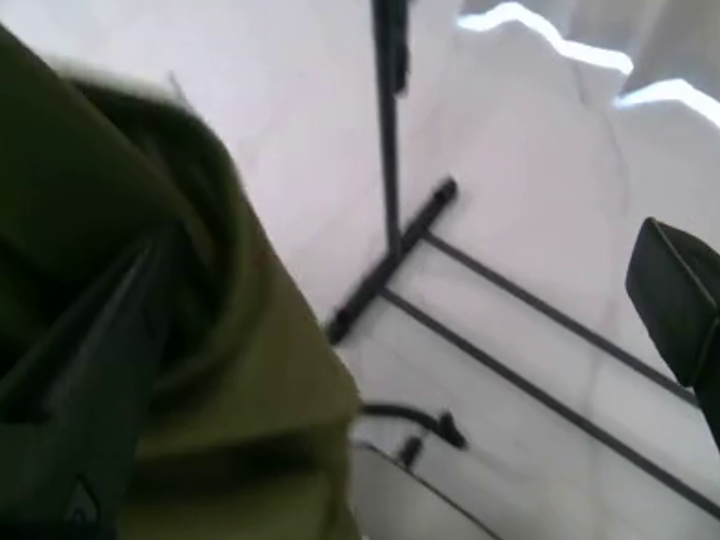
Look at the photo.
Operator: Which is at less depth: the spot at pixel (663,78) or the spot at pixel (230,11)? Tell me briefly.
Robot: The spot at pixel (663,78) is closer.
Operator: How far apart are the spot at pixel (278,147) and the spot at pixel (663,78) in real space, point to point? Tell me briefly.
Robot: About 0.83m, straight-line.
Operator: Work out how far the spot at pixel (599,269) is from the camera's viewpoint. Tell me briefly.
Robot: Somewhere near 1.10m.
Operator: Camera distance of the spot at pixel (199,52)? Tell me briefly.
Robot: 1.40m, roughly.
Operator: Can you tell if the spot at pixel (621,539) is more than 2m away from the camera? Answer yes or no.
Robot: no
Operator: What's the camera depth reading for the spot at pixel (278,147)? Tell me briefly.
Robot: The spot at pixel (278,147) sits about 1.26m away.
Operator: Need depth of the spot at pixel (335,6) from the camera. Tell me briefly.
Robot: About 1.43m.
